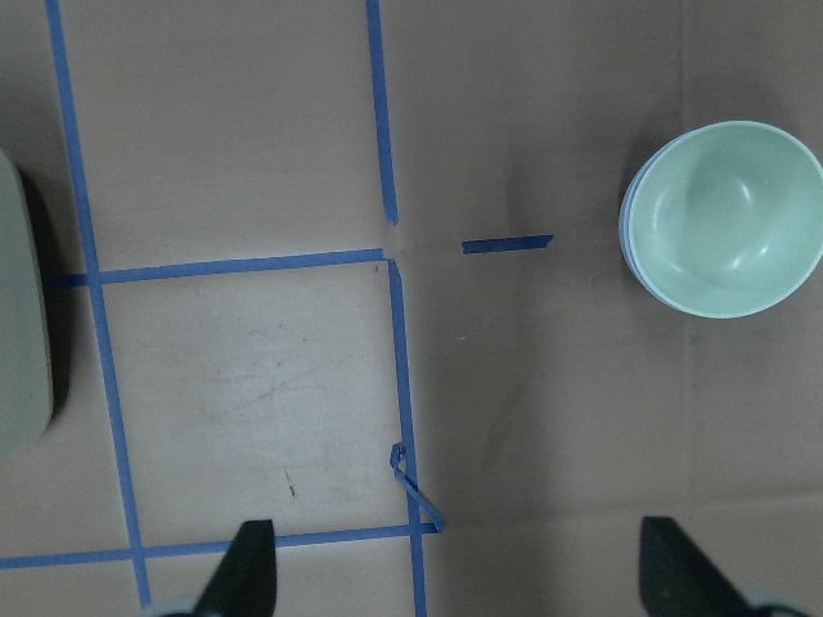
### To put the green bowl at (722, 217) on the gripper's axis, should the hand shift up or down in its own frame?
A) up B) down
A

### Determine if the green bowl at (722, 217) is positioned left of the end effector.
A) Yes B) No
B

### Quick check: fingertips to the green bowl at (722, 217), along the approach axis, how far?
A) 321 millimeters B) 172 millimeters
A

